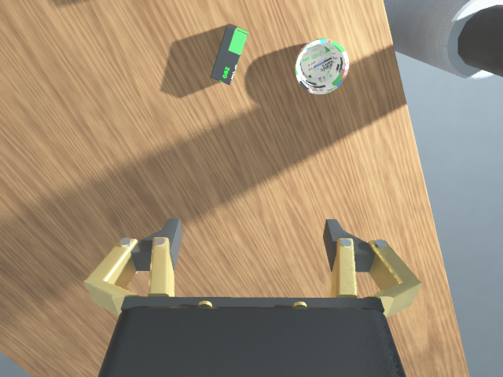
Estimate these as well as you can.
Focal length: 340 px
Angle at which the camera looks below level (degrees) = 61
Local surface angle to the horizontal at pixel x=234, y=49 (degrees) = 0
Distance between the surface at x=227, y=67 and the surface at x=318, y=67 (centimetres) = 11.3
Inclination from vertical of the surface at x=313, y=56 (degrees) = 90
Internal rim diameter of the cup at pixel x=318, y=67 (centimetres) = 5.0
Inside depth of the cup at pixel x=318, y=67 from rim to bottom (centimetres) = 3.9
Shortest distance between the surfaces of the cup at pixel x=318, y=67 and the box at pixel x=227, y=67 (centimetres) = 5.9
